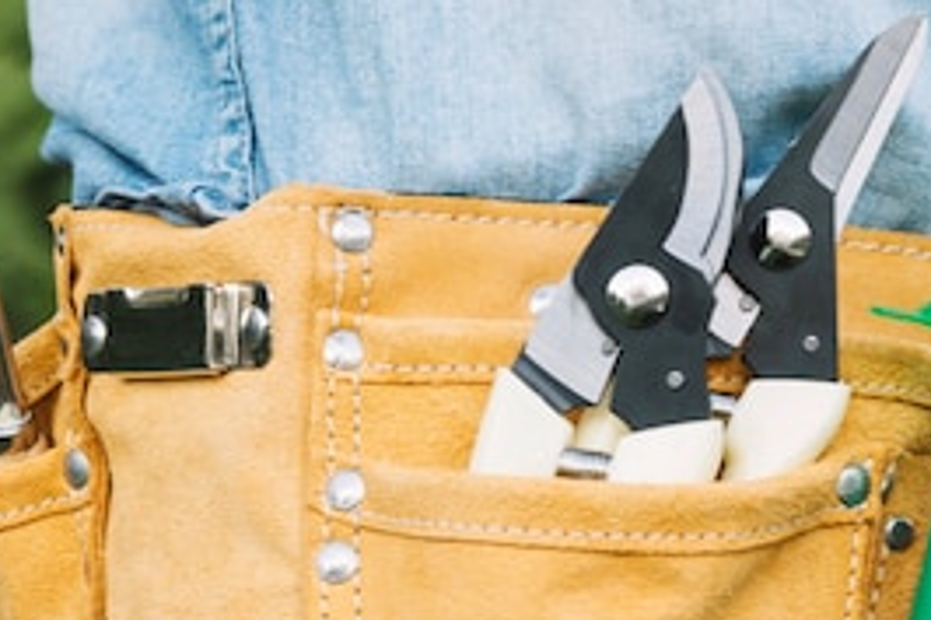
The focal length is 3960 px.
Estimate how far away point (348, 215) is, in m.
1.15
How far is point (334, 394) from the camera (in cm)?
114.9
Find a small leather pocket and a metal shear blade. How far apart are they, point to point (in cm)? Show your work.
Small leather pocket: pixel (40, 607), depth ≈ 125.8 cm
Metal shear blade: pixel (649, 278), depth ≈ 113.6 cm
Offset across the image ≈ 20.4 cm
Depth offset = 125.8 − 113.6 = 12.2 cm
Total distance = √(offset across the image² + depth offset²) = √(20.4² + 12.2²) = 23.8 cm
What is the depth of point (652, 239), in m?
1.14
